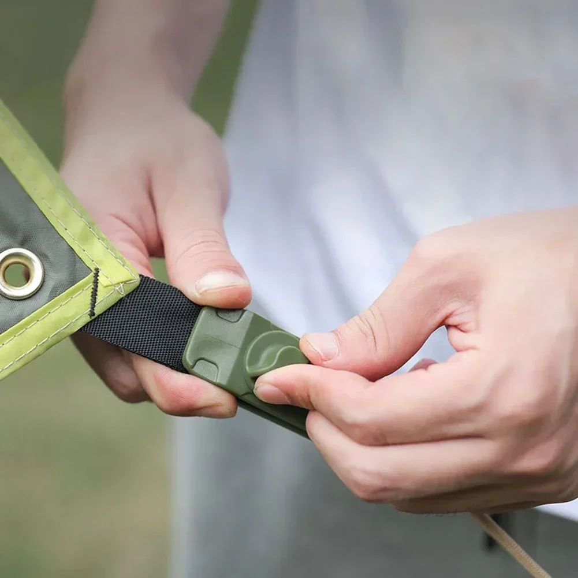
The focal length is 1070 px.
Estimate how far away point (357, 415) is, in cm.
32.1
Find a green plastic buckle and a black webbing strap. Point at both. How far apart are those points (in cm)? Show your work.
Green plastic buckle: pixel (243, 359), depth ≈ 34.1 cm
Black webbing strap: pixel (148, 323), depth ≈ 34.2 cm
Difference across the image ≈ 3.3 cm
Depth difference = 34.2 - 34.1 = 0.1 cm
Distance = √(difference across the image² + depth difference²) = √(3.3² + 0.1²) = 3.3 cm
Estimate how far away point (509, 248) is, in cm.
31.9
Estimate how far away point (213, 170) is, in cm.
41.0
